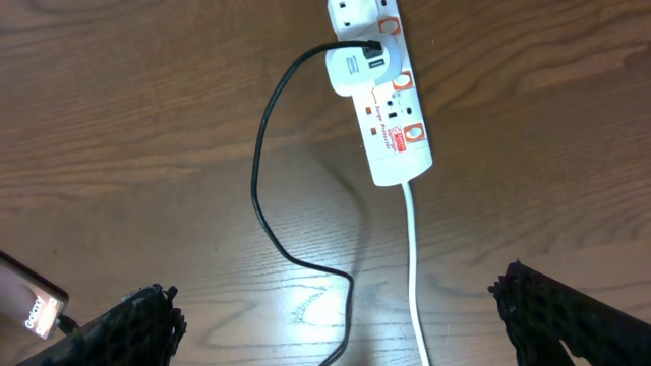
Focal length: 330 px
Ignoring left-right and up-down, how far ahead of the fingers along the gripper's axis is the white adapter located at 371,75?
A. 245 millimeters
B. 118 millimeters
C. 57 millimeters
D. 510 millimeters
A. 245 millimeters
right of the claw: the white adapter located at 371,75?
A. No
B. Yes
B. Yes
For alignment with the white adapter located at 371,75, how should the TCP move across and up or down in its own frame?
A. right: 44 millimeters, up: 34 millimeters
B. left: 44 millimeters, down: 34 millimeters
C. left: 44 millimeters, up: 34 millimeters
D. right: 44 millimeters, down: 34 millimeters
A. right: 44 millimeters, up: 34 millimeters
